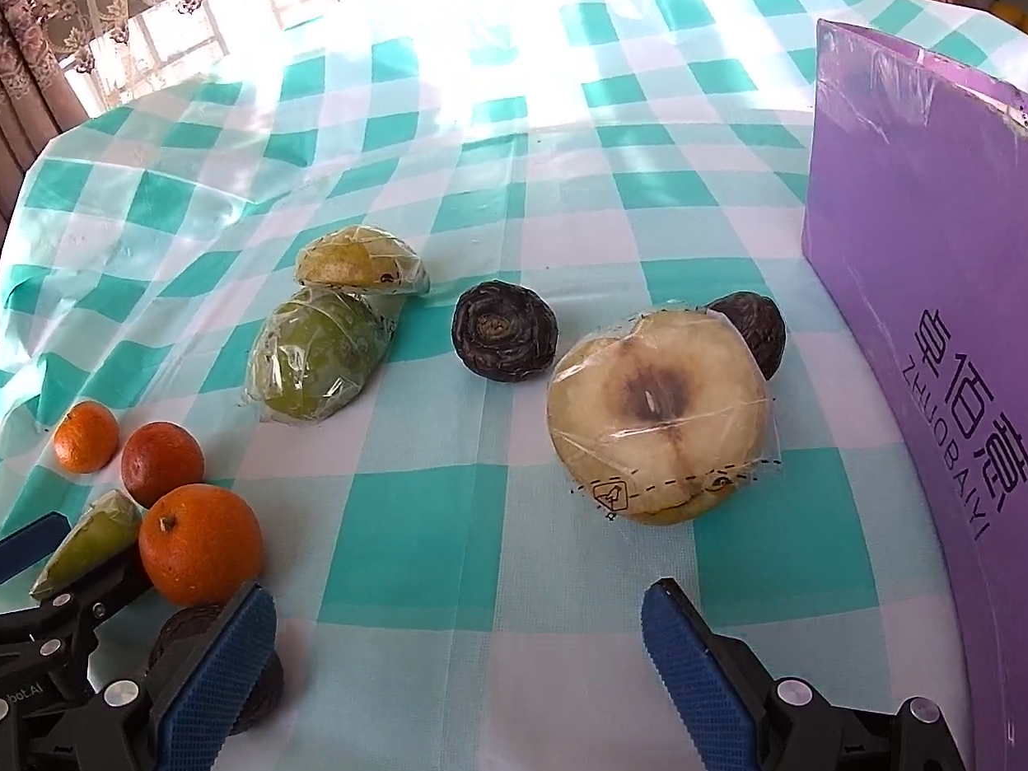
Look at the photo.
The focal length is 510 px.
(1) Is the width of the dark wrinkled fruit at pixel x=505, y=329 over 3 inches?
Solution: No.
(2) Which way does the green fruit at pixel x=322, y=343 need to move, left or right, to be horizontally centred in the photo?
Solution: right
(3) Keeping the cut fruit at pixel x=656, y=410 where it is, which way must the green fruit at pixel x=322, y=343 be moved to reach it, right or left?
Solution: right
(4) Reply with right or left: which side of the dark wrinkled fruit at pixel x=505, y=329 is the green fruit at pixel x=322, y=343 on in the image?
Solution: left
